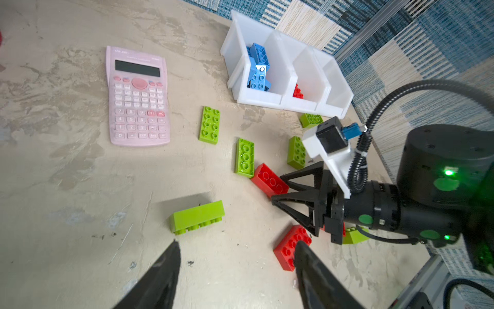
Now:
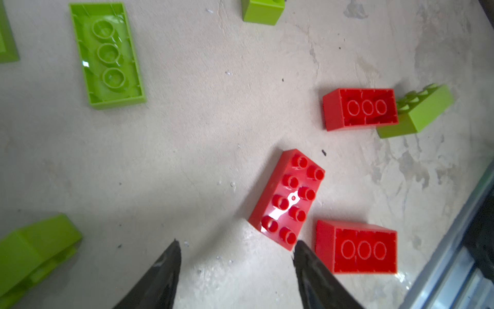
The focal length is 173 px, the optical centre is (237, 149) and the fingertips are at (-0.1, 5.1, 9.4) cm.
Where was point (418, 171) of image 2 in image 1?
[357, 274]
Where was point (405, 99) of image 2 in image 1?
[349, 227]
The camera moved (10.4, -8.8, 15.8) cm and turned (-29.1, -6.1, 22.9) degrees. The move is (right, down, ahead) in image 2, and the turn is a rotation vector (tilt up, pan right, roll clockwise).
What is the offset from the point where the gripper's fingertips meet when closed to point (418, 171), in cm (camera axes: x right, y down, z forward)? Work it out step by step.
Same point in image 1: (357, 274)
Lens distortion: small, but non-square pixels can throw off triangulation
Depth by eye ≈ 19.1 cm
Right of the camera ≈ 20.2 cm
Down from the camera ≈ 2.3 cm
From the fingertips = (right, down, depth) − fingertips = (20.2, 2.3, 19.1) − (-0.1, 5.1, 9.4) = (20.3, -2.8, 9.7) cm
Would the fingertips close on that exact spot? no
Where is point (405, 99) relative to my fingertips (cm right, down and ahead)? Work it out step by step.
Same point in image 1: (349, 227)
Lens distortion: small
Without the rotation = (349, 227) rotated by (29.1, 6.1, -22.9) degrees = (379, 84)
Shift in x = 379 − 405 = -26 px
Pixels from centre = 379 − 237 = 142 px
Depth = (focal length × move right − pixels from centre × move ahead) / shift = (173 × 10.4 − 142 × 15.8) / (-26) = (1799.2 − 2243.6) / (-26) = -444.4 / (-26) = 17.1 cm
Right of the camera ≈ 16.8 cm
Down from the camera ≈ -4.6 cm
From the fingertips = (right, down, depth) − fingertips = (16.8, -4.6, 17.1) − (-0.1, 5.1, 9.4) = (16.9, -9.7, 7.7) cm
Would the fingertips close on that exact spot? no
